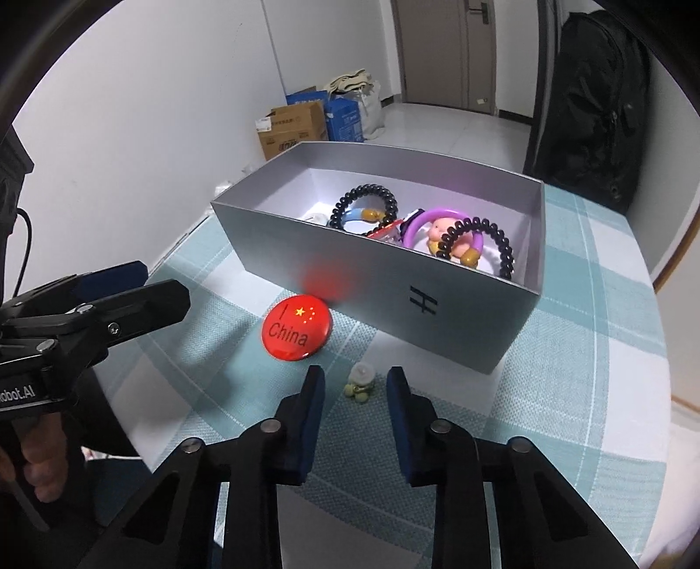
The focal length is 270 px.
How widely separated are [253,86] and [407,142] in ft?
2.913

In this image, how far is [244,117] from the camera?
35.23 inches

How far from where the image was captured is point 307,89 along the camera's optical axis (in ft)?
3.650

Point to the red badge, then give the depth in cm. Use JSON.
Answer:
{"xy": [296, 327], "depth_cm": 14.7}

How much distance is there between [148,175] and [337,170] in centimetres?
92.4

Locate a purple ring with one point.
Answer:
(455, 214)

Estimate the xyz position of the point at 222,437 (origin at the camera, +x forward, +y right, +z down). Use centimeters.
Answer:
(11.7, -7.1, 7.0)

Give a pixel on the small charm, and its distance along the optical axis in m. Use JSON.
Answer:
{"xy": [361, 384], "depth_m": 0.120}

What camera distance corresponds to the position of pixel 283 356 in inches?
5.50

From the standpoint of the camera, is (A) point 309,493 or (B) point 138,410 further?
(B) point 138,410

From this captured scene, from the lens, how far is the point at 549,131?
32.7 centimetres

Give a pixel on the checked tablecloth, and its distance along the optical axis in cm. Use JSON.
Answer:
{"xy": [568, 394], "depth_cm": 10.4}

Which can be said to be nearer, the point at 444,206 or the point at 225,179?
the point at 444,206

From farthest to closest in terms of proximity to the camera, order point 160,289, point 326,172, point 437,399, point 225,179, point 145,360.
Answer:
point 225,179, point 326,172, point 145,360, point 437,399, point 160,289

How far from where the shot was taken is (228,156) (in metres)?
0.927

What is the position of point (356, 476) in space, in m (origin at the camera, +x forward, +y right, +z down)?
(0.101, 0.000, 0.076)

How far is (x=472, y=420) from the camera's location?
10.9 cm

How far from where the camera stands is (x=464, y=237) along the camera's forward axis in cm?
16.2

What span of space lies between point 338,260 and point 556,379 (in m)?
0.129

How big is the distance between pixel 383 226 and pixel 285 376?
0.114 metres

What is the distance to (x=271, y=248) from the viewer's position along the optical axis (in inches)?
5.64

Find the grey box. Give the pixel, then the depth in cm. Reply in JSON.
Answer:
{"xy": [438, 307], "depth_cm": 10.5}
